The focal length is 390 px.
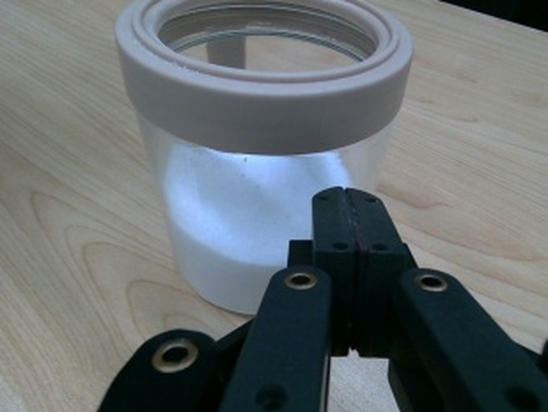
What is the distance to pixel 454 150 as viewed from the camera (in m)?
0.222

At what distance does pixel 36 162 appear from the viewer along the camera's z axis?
205 mm

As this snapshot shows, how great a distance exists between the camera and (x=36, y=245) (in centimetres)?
16.7

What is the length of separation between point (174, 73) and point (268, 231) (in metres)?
0.042

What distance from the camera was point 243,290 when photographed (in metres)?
0.127

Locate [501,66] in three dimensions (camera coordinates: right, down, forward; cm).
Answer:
(19.4, -11.9, 31.1)

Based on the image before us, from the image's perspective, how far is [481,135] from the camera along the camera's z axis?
9.23 inches

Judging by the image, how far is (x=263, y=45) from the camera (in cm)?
31.9

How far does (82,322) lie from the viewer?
14.3cm

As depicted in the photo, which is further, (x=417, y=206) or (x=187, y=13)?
(x=417, y=206)

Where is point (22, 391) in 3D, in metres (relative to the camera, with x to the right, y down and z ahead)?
(-0.077, 0.057, 0.126)

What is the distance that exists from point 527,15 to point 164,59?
160.8 cm

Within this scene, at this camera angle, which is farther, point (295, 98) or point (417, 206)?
point (417, 206)

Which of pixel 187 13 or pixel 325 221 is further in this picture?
pixel 187 13

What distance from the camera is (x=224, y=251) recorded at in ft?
0.398

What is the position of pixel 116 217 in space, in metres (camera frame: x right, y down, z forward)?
(-0.070, 0.005, 0.179)

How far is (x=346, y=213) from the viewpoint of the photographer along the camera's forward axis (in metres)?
0.095

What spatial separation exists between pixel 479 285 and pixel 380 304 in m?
0.100

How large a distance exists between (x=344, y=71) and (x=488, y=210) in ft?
0.465

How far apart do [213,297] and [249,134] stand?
7.6cm

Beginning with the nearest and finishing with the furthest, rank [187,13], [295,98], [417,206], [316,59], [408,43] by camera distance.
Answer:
[295,98] → [408,43] → [187,13] → [417,206] → [316,59]

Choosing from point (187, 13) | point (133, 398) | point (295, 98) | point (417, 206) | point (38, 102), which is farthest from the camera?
point (38, 102)

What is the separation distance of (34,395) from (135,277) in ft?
0.155
